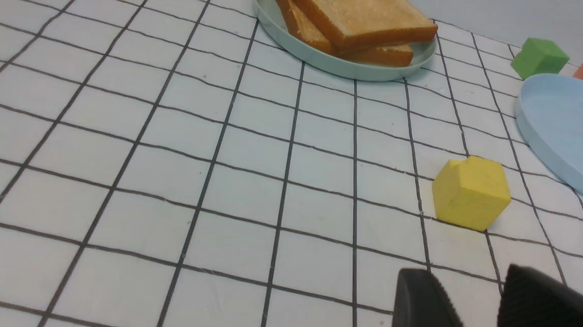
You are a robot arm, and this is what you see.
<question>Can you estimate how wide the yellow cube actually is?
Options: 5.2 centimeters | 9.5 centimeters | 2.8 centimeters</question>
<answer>5.2 centimeters</answer>
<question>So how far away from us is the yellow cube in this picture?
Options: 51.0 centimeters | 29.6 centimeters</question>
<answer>29.6 centimeters</answer>
